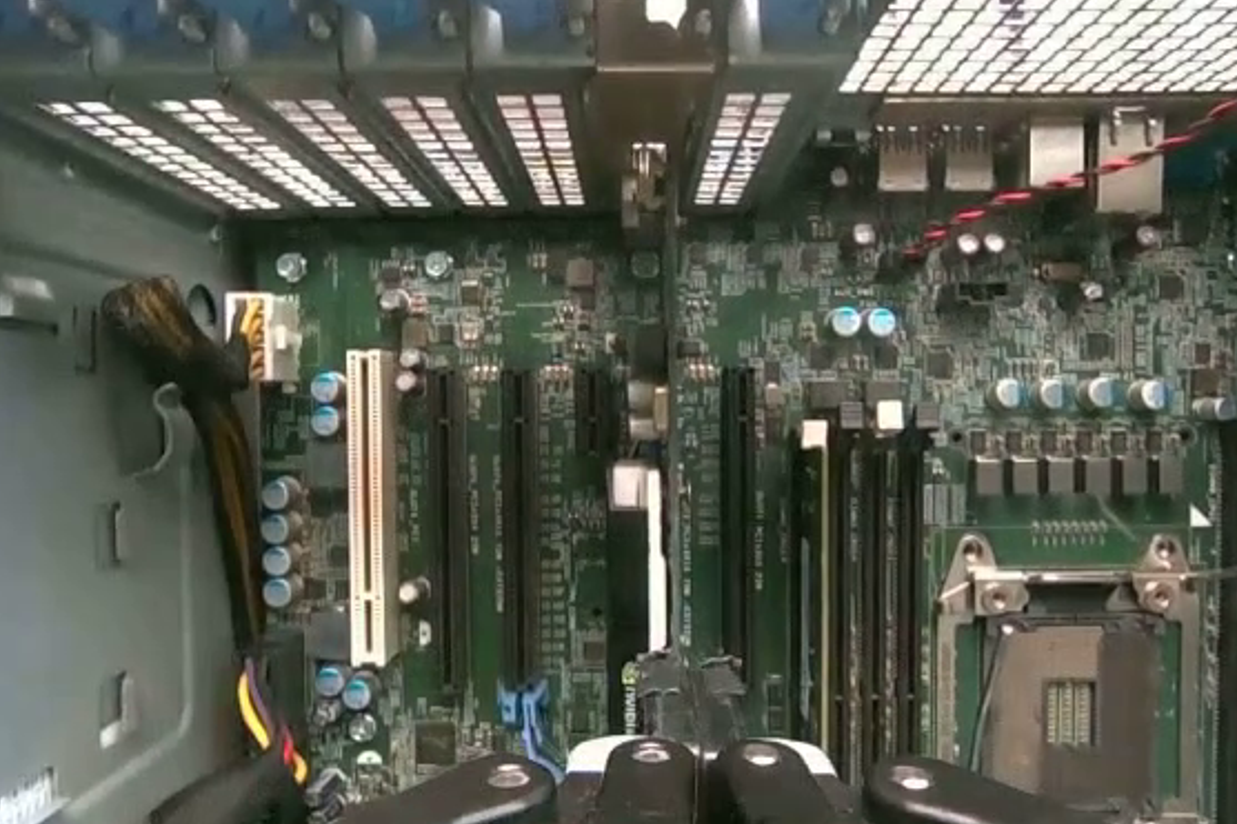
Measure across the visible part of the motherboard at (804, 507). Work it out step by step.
Real span: about 27.3 cm
Edges: (263, 495), (1220, 517)
Apparent span = sqrt((1220 - 263)^2 + (517 - 495)^2) = 957 px
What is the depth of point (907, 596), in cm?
24.8
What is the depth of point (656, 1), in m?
0.140
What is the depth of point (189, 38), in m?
0.138
